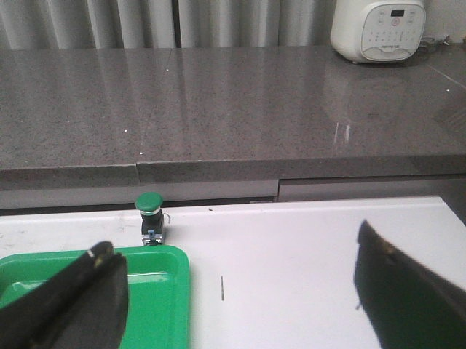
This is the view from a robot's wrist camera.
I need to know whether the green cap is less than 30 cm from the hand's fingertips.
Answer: No
